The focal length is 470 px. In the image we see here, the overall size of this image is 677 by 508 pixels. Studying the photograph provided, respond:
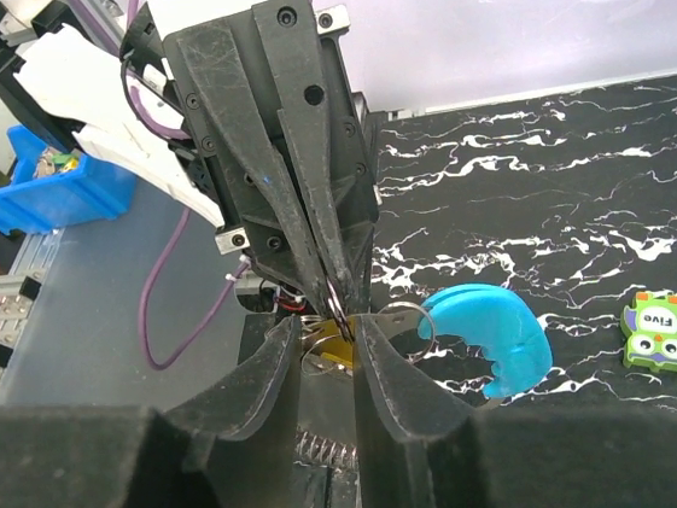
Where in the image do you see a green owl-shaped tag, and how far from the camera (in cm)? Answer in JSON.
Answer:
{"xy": [654, 328], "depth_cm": 42.0}

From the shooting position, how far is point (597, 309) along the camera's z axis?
1.511 feet

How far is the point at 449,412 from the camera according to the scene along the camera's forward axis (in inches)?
2.92

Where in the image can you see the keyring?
(396, 321)

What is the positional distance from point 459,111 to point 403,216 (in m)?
0.178

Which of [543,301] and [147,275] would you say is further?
[147,275]

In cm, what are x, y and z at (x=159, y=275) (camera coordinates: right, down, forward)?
(-25.2, 3.1, 66.3)

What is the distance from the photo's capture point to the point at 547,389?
0.438 metres

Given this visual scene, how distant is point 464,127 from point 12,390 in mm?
714

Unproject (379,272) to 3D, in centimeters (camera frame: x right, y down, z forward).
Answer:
(4.8, 2.1, 55.7)

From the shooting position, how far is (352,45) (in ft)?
2.095

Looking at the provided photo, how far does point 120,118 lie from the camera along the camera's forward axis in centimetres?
37.6

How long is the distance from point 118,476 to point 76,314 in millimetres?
746

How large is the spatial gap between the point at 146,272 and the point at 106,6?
1.152 ft

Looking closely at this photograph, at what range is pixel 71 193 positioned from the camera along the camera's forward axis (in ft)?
2.295

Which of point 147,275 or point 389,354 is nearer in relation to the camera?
point 389,354

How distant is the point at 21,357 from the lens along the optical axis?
668mm

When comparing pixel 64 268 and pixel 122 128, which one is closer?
pixel 122 128

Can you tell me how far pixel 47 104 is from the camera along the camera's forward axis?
40.6 centimetres

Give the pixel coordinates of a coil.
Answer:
(327, 448)
